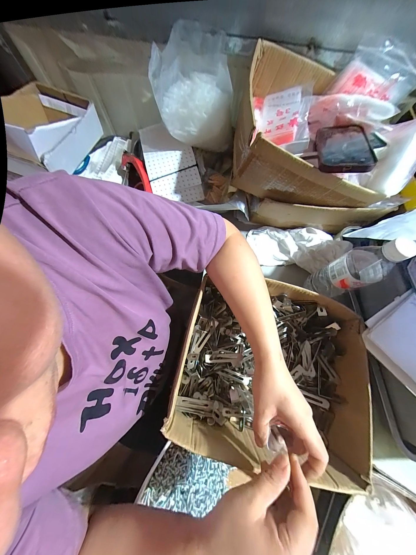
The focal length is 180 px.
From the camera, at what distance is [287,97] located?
1.239 feet

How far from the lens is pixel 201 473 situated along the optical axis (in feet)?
1.067

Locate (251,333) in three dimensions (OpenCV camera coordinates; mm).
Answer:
(65, 84, 272)

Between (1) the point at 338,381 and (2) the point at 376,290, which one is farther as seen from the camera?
(2) the point at 376,290

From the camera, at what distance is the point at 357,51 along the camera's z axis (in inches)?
13.60

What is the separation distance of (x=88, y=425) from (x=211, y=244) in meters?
0.285

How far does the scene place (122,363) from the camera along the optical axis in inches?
10.30

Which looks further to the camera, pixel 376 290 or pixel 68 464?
pixel 376 290

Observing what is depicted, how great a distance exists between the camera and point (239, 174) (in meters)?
0.383

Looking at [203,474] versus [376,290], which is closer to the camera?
[203,474]

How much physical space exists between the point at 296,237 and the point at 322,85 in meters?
0.339

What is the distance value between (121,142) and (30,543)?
79.7cm

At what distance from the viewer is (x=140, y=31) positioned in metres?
0.327

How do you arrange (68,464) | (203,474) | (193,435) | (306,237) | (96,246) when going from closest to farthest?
(96,246), (68,464), (193,435), (203,474), (306,237)

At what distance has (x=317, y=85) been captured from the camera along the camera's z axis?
16.30 inches

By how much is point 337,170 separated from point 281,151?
0.098m

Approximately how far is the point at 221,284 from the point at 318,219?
338 millimetres

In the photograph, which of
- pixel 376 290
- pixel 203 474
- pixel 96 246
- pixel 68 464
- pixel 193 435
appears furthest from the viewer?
pixel 376 290

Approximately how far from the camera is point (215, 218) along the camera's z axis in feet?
0.957

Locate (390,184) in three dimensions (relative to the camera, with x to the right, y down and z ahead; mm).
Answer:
(352, -180, 349)

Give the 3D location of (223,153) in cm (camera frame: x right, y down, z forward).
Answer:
(4.2, -33.7, 49.4)

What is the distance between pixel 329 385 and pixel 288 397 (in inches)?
7.71

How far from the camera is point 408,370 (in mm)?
263
